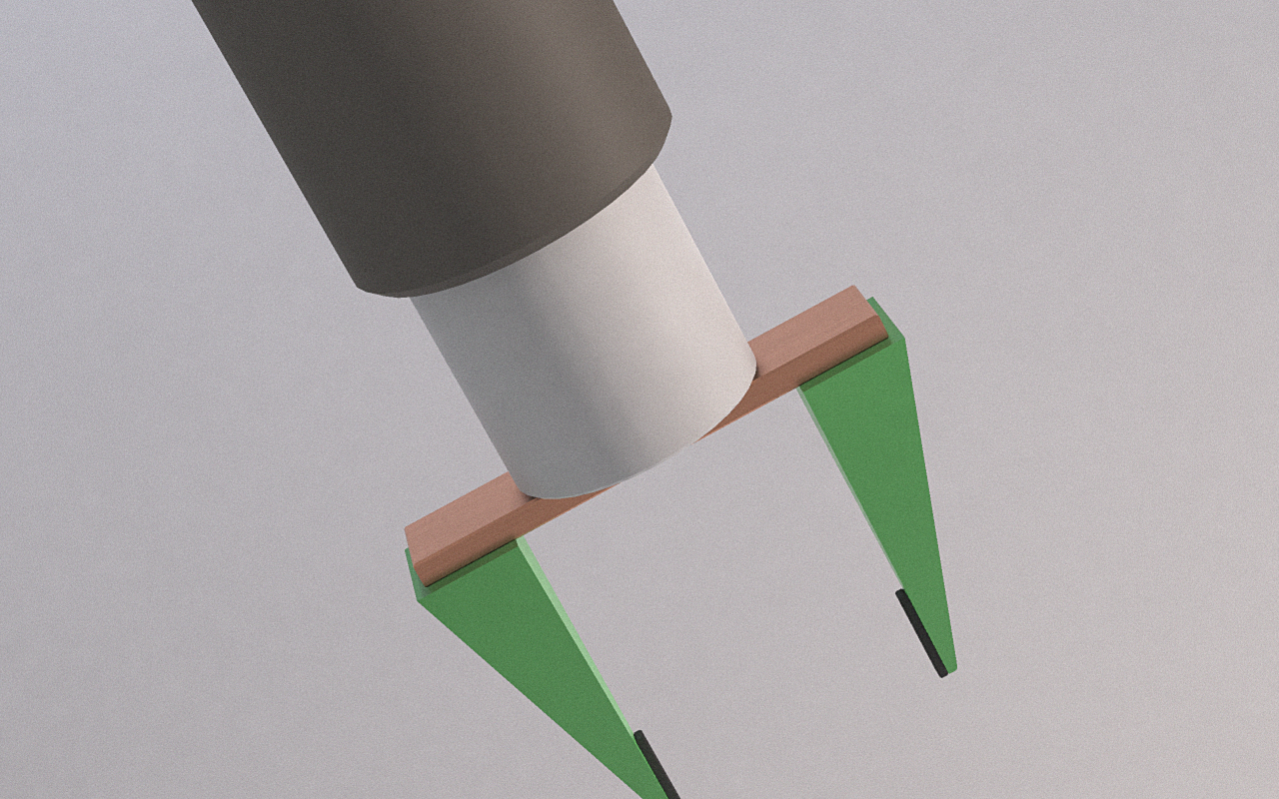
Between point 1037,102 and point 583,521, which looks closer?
point 583,521

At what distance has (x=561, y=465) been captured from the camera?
66.8 centimetres

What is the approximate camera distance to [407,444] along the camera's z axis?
120.4 centimetres

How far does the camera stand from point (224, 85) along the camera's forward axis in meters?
1.322

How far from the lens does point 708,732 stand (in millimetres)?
1124

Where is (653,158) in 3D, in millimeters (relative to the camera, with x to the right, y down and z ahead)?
(3, -48, 654)

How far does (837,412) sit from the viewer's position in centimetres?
68.3

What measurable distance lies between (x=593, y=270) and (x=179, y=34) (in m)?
0.723

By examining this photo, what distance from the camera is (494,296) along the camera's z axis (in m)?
0.651

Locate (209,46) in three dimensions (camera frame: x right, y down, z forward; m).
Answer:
(-0.175, -0.144, 1.337)

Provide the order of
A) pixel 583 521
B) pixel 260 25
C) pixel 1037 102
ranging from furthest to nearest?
pixel 1037 102, pixel 583 521, pixel 260 25

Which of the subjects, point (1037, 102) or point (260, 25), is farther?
point (1037, 102)

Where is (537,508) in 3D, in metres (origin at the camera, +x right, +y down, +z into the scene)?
(-0.021, 0.023, 0.682)

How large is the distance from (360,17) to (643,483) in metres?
0.585

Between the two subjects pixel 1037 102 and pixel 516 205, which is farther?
pixel 1037 102

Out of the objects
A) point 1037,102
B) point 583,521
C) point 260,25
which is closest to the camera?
point 260,25

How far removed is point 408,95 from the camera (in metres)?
0.625

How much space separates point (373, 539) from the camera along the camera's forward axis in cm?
117.6

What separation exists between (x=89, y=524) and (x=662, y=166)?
0.274m

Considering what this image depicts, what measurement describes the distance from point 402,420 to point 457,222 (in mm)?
579

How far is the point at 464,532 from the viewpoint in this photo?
2.243ft

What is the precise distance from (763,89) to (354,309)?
198mm

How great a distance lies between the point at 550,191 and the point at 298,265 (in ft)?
2.083
